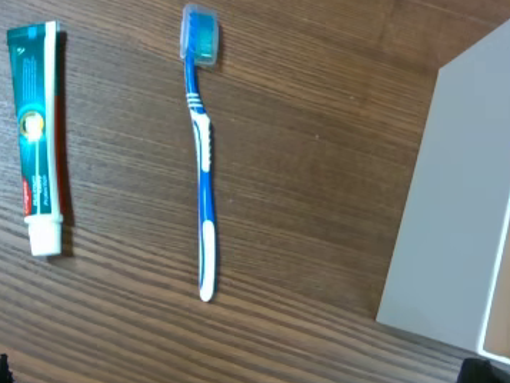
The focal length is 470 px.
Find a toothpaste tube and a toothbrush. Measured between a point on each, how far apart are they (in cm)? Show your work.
Toothpaste tube: at (29, 39), depth ≈ 28.4 cm
Toothbrush: at (200, 17), depth ≈ 29.7 cm
Difference in the image plane ≈ 10.7 cm
Depth difference = 29.7 - 28.4 = 1.3 cm
Distance = sqrt(difference in the image plane^2 + depth difference^2) = sqrt(10.7^2 + 1.3^2) = 10.8 cm
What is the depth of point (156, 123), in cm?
29.7
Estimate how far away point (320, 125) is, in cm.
31.0
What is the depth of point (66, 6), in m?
0.298
